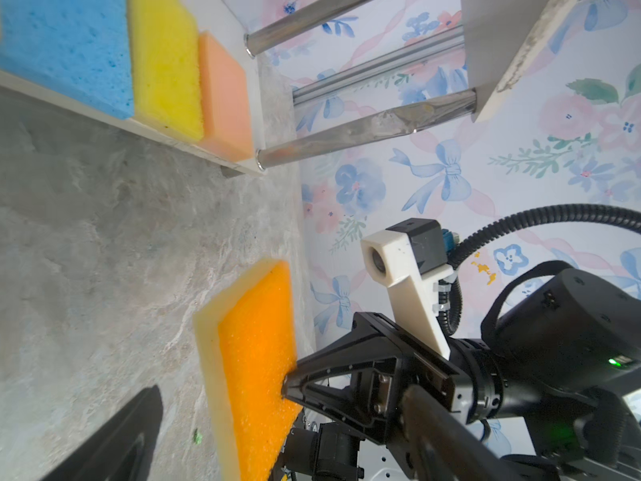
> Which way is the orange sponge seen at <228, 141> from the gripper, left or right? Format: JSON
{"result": "left"}
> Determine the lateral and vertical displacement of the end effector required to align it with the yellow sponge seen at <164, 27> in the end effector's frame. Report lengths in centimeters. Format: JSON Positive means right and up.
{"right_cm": -9.6, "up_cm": 14.1}
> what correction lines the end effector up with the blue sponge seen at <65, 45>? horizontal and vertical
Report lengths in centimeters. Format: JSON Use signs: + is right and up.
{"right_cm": -12.8, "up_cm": 11.7}
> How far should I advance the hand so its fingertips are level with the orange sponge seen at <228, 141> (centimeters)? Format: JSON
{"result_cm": 23.6}
